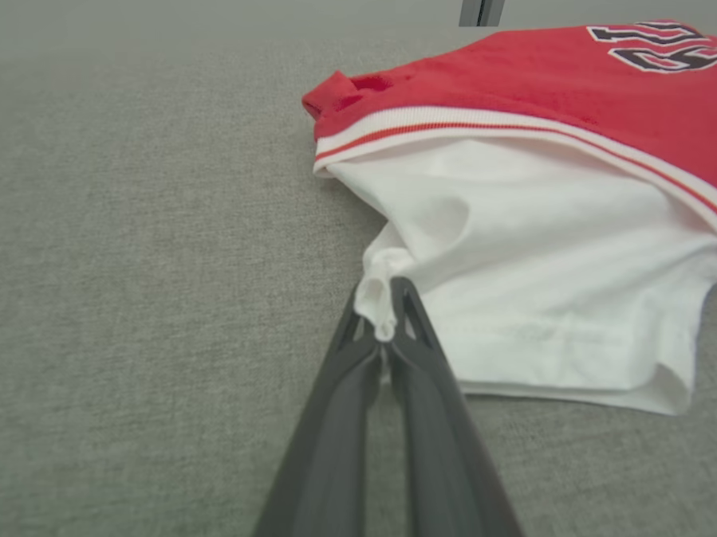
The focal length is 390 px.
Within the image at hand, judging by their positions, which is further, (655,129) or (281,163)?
(281,163)

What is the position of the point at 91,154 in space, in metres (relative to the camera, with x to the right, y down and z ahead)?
(-0.124, -0.053, 0.189)

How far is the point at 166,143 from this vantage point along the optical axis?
0.192 m

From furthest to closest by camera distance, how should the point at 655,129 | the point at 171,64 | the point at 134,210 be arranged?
the point at 171,64 > the point at 134,210 > the point at 655,129

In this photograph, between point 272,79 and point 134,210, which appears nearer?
point 134,210

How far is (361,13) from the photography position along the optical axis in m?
0.542

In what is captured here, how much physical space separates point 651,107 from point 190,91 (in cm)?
22.6

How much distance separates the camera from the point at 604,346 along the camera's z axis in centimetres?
11.3

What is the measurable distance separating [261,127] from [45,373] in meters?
0.133

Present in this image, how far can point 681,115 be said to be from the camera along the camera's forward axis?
12.9 centimetres

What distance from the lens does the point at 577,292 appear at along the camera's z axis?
0.371 ft

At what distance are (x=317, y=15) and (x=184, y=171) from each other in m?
0.478

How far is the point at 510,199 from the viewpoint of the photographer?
112mm

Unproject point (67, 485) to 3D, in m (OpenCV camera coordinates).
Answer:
(-0.075, 0.056, 0.105)

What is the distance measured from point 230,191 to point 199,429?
0.312ft

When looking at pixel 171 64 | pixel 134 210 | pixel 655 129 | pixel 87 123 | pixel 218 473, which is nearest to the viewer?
pixel 218 473

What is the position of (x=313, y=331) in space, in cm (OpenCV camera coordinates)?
(-1.4, 2.0, 12.7)

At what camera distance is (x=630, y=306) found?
4.56 inches

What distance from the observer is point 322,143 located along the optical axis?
0.492 ft

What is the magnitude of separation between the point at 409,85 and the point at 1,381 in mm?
167

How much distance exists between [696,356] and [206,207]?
0.185 meters

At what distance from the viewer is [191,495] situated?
0.103 m

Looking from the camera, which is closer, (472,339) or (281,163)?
(472,339)
